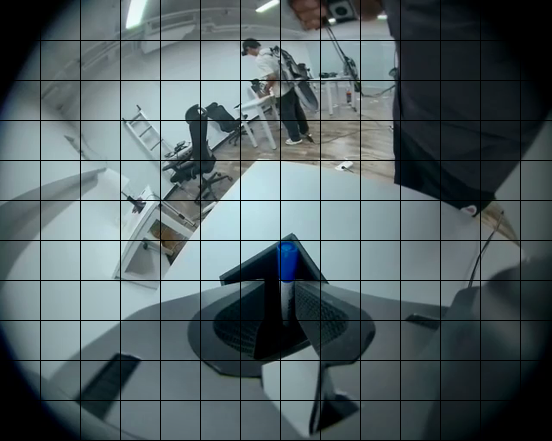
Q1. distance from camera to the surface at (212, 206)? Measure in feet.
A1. 4.9 feet.

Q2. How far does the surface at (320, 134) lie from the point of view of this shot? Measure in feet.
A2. 5.5 feet.

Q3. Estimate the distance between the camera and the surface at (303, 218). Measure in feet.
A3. 0.8 feet.

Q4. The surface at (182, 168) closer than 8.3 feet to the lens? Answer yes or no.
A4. Yes.

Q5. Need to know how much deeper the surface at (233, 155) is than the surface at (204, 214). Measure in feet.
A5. 2.2 feet.

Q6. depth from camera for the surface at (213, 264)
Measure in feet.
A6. 0.8 feet.

